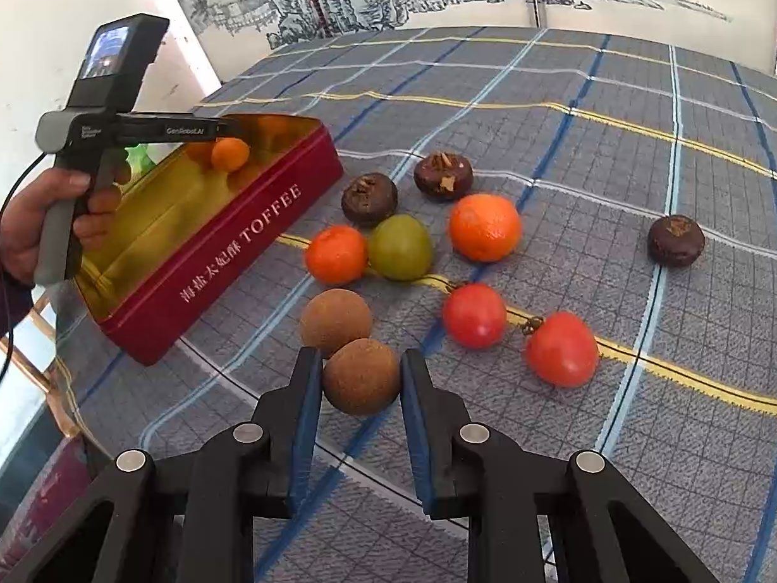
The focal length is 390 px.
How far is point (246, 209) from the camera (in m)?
0.27
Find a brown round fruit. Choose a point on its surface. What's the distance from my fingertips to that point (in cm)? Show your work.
Where the fingertips would meet: pixel (361, 365), depth ≈ 12.9 cm
Brown round fruit: pixel (361, 375), depth ≈ 10.8 cm
Ahead = object depth - fingertip depth = 10.8 - 12.9 = -2.1 cm
Right of the fingertips ≈ 0.0 cm
Down from the fingertips ≈ -0.3 cm
Straight-line distance = √(ahead² + right² + down²) = √((-2.1)² + 0.0² + (-0.3)²) = 2.1 cm
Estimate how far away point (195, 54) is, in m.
1.08
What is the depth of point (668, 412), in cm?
12.8
